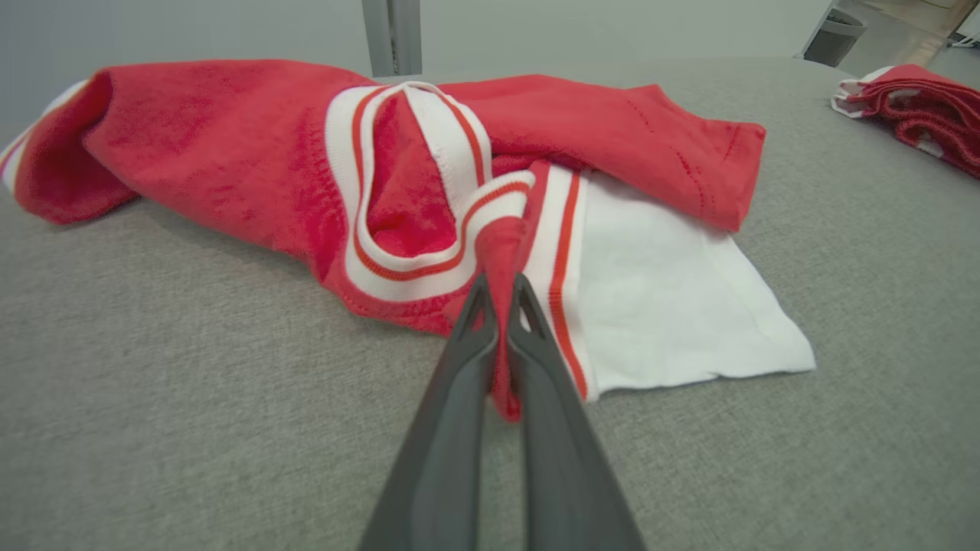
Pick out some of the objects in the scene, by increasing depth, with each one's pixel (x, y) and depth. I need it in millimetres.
- folded red cloth: [394, 198], 129 mm
- gray trash bin: [837, 35], 862 mm

